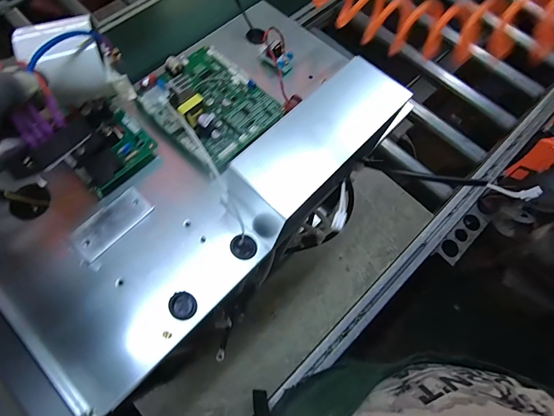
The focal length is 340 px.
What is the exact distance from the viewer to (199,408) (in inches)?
23.26

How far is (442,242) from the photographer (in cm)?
78.6

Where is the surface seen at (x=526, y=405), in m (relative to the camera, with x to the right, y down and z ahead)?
(0.158, 0.126, 0.232)

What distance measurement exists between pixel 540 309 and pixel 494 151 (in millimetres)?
788

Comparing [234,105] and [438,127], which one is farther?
[438,127]

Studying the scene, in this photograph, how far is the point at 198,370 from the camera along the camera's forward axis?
607 mm

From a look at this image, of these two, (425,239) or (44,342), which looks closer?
(44,342)

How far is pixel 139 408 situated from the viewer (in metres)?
0.577

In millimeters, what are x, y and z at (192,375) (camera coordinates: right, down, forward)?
(-156, 304, 605)

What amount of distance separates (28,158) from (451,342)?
5.602 feet

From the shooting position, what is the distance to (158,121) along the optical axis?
40.2cm

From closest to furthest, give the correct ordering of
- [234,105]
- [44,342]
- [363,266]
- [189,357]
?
1. [44,342]
2. [234,105]
3. [189,357]
4. [363,266]

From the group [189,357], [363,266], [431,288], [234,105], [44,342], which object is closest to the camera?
[44,342]

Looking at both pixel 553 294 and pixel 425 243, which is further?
pixel 553 294

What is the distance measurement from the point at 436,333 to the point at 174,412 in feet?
4.357

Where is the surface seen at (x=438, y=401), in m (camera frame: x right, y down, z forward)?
(0.108, 0.131, 0.241)

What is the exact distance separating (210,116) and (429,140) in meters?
0.956

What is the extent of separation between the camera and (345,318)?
690 mm

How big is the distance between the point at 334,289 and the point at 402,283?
14.8 cm

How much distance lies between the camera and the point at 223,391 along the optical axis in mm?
604

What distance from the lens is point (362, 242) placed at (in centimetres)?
74.1

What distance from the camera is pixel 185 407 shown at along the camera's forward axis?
589 mm
